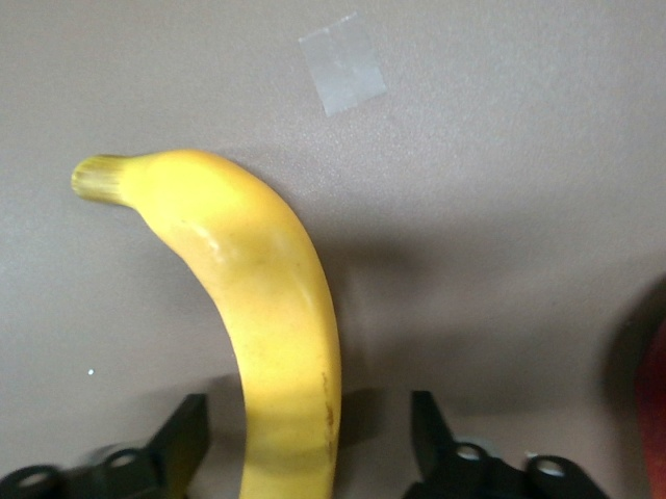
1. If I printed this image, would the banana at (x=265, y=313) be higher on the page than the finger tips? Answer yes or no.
Yes.
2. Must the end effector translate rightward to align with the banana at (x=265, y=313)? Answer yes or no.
No.
